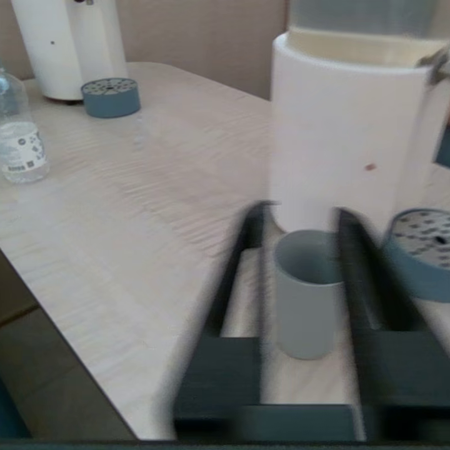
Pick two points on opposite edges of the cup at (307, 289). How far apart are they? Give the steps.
True size ~ 12.8 cm
Endpoints: (306, 360), (309, 230)
Size in pixels = sqrt((309 - 306)**2 + (360 - 230)**2) = 130 px
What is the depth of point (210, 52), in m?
1.530
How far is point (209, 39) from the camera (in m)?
1.501
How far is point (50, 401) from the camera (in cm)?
113.7
